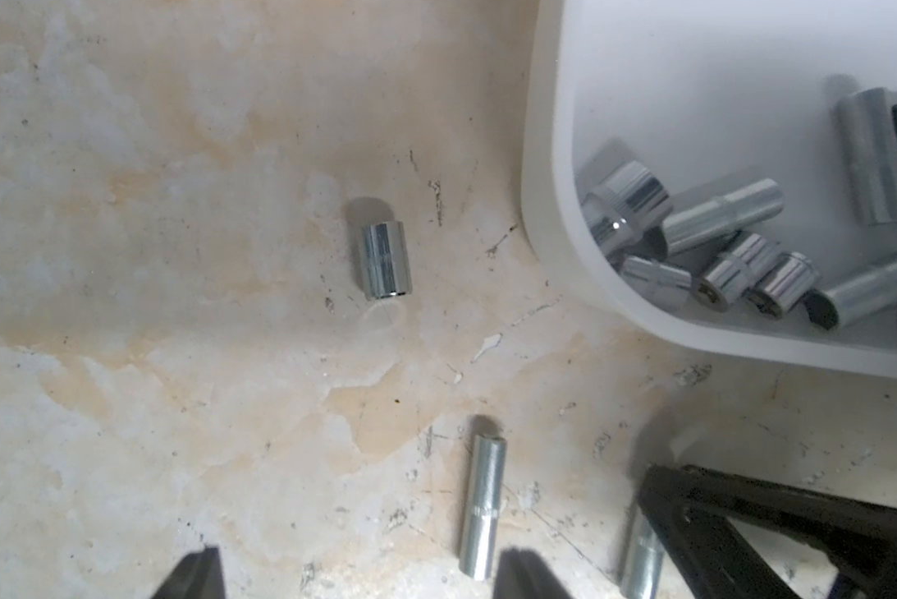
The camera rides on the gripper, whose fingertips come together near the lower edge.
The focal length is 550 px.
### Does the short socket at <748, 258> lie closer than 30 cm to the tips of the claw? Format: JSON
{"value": true}

